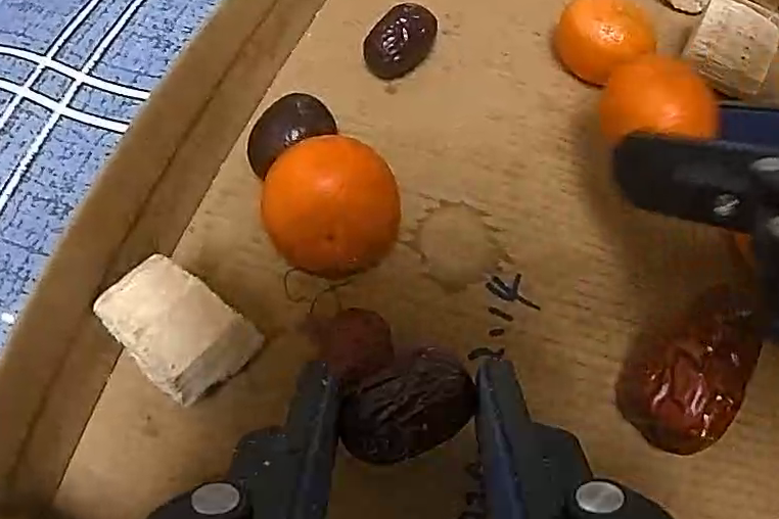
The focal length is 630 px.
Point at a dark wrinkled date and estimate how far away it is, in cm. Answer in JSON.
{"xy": [397, 43], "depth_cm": 18.9}
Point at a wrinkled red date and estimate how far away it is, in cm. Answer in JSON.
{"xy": [680, 384], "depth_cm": 12.6}
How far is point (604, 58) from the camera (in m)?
0.190
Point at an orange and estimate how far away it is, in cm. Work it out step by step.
Pixel: (328, 204)
Opposite edges: (299, 142), (363, 270)
Size in pixels = √((363 − 299)² + (270 − 142)²) = 143 px
Real size ≈ 3.4 cm
Depth = focal length × real size ÷ size in pixels = 630 × 3.4 ÷ 143 = 15.0 cm
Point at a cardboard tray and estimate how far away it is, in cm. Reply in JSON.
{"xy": [521, 250], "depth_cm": 16.7}
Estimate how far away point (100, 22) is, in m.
0.203
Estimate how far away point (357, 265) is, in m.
0.150
